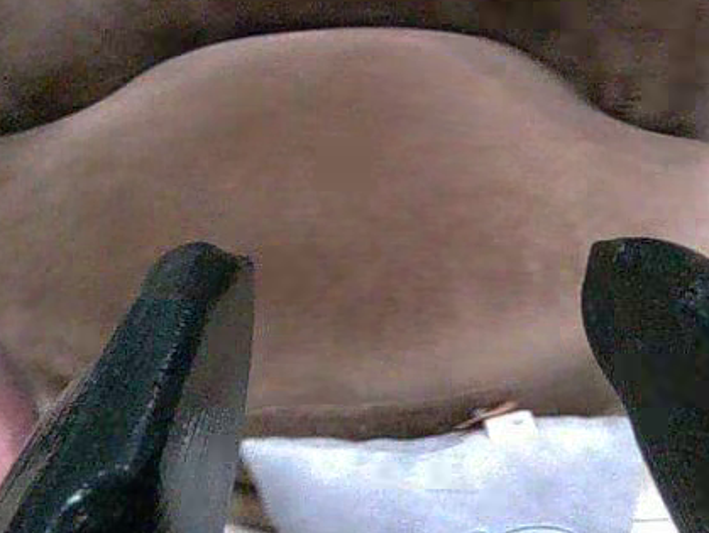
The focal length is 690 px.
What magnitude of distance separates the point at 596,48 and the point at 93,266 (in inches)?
19.35

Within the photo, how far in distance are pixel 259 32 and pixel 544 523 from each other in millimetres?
658

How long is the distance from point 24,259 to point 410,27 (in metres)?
0.508

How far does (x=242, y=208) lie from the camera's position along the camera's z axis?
22.54 inches

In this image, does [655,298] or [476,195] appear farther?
[476,195]

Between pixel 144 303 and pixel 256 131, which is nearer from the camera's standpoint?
pixel 144 303

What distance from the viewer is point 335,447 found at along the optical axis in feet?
1.636

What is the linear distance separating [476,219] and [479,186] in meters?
0.037

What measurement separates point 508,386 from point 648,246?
0.436 meters

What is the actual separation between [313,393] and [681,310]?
444mm

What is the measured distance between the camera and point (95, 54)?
2.542 ft

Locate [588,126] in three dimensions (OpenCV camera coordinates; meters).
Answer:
(0.221, -0.133, 0.639)

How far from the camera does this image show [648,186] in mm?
583

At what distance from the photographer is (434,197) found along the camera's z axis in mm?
563

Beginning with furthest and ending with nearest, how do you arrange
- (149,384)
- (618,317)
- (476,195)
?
(476,195), (618,317), (149,384)

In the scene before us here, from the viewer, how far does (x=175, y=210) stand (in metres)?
0.583

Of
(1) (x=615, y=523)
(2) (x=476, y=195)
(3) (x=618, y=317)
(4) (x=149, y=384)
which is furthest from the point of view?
(2) (x=476, y=195)

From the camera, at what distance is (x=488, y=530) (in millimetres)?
453

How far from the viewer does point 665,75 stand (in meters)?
0.588

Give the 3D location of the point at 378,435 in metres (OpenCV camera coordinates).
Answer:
(0.018, 0.124, 0.517)

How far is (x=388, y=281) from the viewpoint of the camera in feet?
1.706

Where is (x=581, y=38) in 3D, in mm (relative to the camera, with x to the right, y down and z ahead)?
(221, -222, 649)

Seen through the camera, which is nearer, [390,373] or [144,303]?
[144,303]
